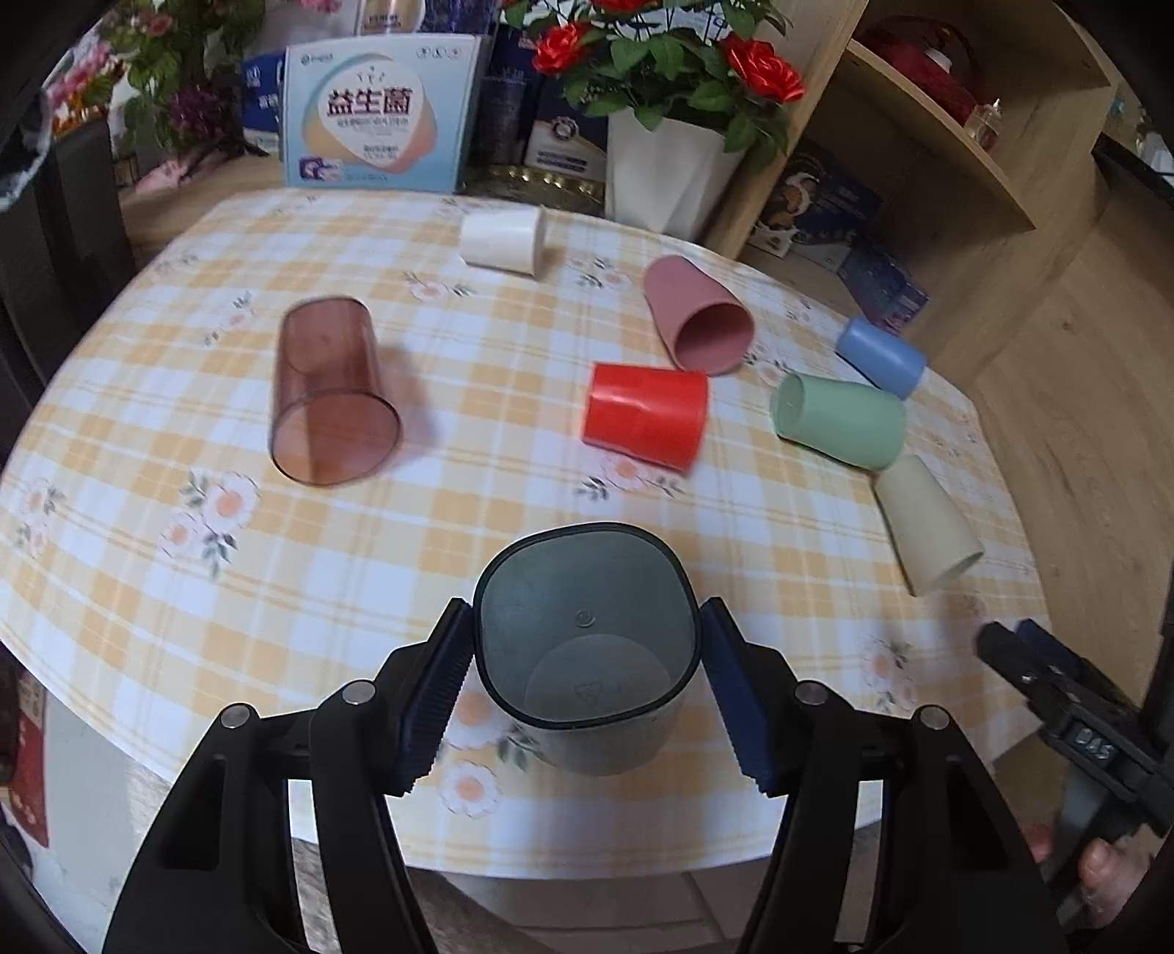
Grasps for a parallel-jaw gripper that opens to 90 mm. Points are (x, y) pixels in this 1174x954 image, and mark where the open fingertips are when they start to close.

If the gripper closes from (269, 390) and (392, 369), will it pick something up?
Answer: Yes

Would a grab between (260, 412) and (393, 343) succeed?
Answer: Yes

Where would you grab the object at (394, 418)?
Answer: [[263, 396], [398, 367]]

